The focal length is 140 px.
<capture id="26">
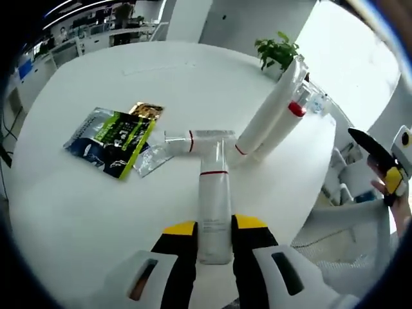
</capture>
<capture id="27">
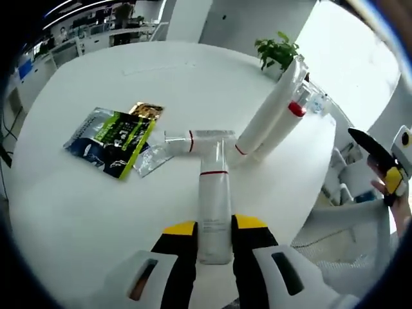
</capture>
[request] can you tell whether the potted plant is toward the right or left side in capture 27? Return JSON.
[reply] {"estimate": "right"}
